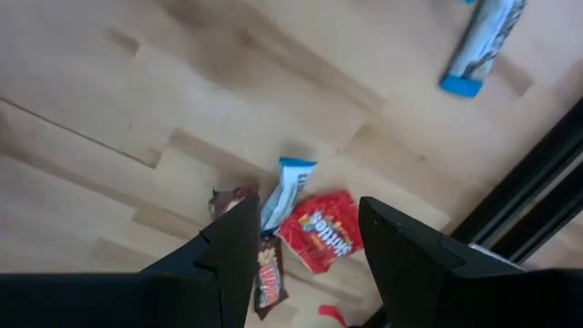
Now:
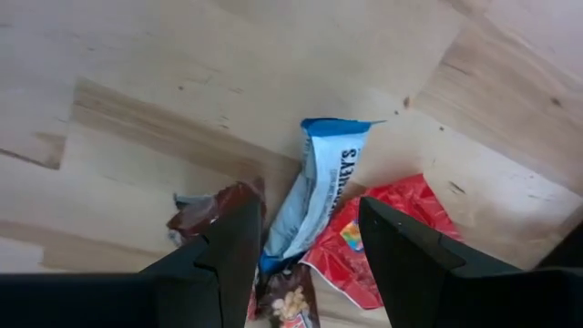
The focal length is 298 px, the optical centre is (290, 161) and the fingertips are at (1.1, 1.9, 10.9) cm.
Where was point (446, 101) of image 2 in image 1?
[361, 152]
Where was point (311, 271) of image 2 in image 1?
[281, 242]
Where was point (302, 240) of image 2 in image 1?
[275, 219]
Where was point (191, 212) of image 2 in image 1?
[223, 196]
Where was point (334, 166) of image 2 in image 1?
[294, 181]
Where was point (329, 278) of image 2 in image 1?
[291, 246]
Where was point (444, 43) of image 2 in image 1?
[358, 123]
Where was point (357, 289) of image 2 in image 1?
[309, 257]
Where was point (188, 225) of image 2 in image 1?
[218, 203]
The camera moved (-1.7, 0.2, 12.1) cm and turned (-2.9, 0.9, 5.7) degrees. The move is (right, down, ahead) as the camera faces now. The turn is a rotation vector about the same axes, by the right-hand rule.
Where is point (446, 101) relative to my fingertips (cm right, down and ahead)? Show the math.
In image 1: (361, 152)
Lens distortion: small
With the camera's turn undone = (361, 152) rotated by (2.9, -0.9, -5.7) degrees = (354, 130)
Disparity in x = 354 - 446 = -92 px
Pixels from centre = 354 - 290 = 64 px
Depth = (focal length × move right - pixels from centre × move ahead) / disparity = (298 × (-1.7) - 64 × 12.1) / (-92) = (-506.6 - 774.4) / (-92) = -1281 / (-92) = 13.9 cm
Right of the camera = (x - centre x) × depth / focal length = (446 - 290) × 13.9 / 298 = 7.3 cm
Down from the camera = (y - centre y) × depth / focal length = (101 - 161) × 13.9 / 298 = -2.8 cm
From the fingertips = (right, down, depth) - fingertips = (7.3, -2.8, 13.9) - (1.1, 1.9, 10.9) = (6.2, -4.7, 3.0) cm
Would closing now pinch that exact spot? no
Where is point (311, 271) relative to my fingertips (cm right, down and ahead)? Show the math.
In image 1: (281, 242)
Lens distortion: small
With the camera's turn undone = (281, 242) rotated by (2.9, -0.9, -5.7) degrees = (284, 227)
Disparity in y = 227 - 271 = -44 px
Pixels from centre = 227 - 161 = 66 px
Depth = (focal length × move down - pixels from centre × move ahead) / disparity = (298 × 0.2 - 66 × 12.1) / (-44) = (59.6 - 798.6) / (-44) = -739 / (-44) = 16.8 cm
Right of the camera = (x - centre x) × depth / focal length = (311 - 290) × 16.8 / 298 = 1.2 cm
Down from the camera = (y - centre y) × depth / focal length = (271 - 161) × 16.8 / 298 = 6.2 cm
From the fingertips = (right, down, depth) - fingertips = (1.2, 6.2, 16.8) - (1.1, 1.9, 10.9) = (0.1, 4.3, 5.9) cm
Would closing now pinch that exact spot? no
